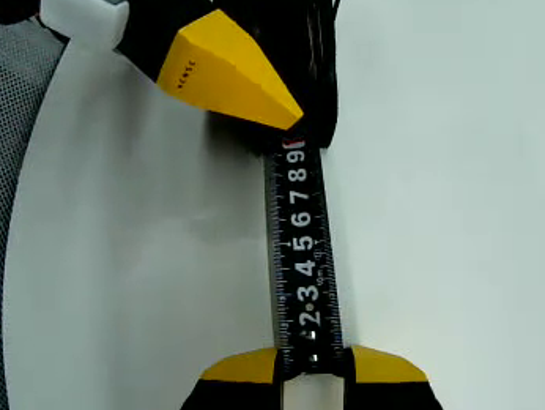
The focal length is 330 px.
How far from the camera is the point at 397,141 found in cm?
15.8

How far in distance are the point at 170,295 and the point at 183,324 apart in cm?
1.5

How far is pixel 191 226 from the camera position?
6.49 inches

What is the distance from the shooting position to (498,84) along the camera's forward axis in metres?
0.15

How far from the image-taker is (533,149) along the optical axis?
0.14m

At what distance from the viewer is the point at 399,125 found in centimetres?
16.0

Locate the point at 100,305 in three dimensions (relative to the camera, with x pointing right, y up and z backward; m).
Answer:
(-0.097, -0.056, -0.162)

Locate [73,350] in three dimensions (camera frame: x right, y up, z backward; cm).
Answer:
(-12.0, -8.7, -15.8)

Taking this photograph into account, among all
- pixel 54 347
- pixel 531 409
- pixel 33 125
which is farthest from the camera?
pixel 33 125

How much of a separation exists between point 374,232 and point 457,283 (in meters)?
0.05

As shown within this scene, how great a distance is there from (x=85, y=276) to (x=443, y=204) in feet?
0.64

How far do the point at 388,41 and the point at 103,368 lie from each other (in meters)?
0.25

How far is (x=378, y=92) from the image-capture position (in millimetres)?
169

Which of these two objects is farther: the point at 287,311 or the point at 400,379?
the point at 287,311

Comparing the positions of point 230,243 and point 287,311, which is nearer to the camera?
point 287,311

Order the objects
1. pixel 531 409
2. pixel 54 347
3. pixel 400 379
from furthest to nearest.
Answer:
pixel 54 347, pixel 531 409, pixel 400 379

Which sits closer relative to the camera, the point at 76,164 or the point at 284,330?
the point at 284,330

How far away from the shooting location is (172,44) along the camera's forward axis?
0.09 meters

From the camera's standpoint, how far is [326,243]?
11.8 centimetres

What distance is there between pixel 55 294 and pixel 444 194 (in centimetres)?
22.8

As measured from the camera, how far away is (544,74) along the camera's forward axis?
0.15 meters

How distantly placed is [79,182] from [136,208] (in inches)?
2.14

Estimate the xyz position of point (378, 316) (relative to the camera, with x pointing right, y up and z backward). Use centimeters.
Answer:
(4.5, -5.0, -13.6)
